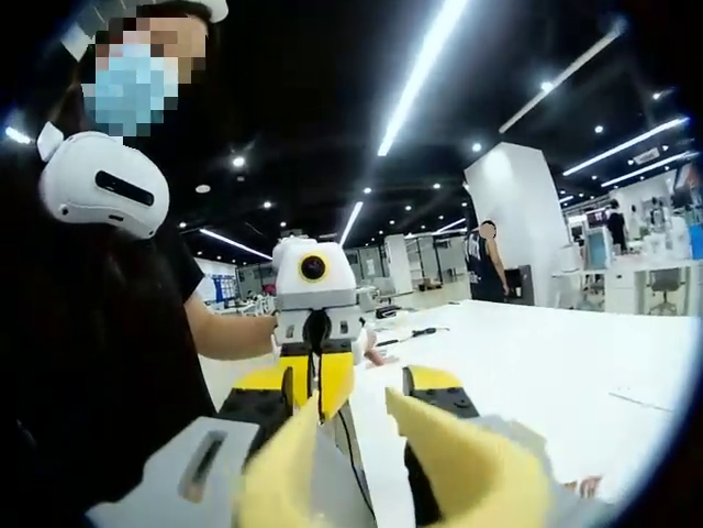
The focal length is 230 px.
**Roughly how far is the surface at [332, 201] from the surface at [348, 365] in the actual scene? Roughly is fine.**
4.2 m.

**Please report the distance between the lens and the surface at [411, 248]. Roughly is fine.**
5.2 m.

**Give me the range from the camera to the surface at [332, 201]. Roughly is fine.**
4.2 m.

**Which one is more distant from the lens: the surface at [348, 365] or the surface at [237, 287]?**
The surface at [237, 287].

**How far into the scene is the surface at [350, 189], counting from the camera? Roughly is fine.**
3.8 m.

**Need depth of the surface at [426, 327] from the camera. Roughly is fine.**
1.3 m.

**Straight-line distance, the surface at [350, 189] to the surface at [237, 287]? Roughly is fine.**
3.3 m.

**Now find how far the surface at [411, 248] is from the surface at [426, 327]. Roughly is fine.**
4.1 m.

